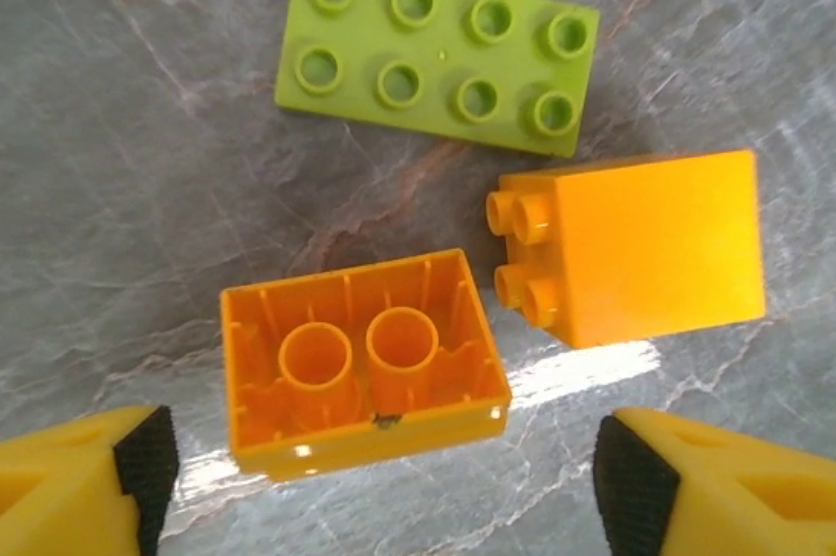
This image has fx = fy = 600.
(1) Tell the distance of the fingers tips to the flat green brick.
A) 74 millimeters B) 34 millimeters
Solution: A) 74 millimeters
